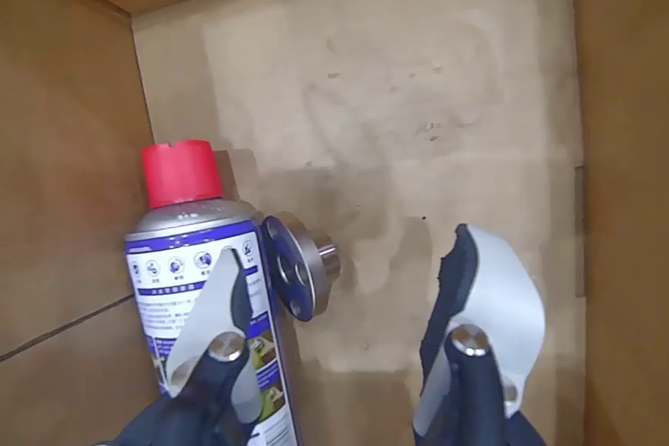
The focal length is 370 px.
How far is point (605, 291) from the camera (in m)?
0.164
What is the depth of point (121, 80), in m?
0.184
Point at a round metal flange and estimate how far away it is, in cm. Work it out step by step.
Pixel: (305, 263)
Endpoints: (296, 218), (314, 316)
Size in the image = sqrt((314 - 296)^2 + (316 - 218)^2) = 100 px
Real size ≈ 4.5 cm
Distance = focal length * real size / size in the image = 370 * 4.5 / 100 = 16.6 cm
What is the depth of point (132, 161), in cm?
18.8
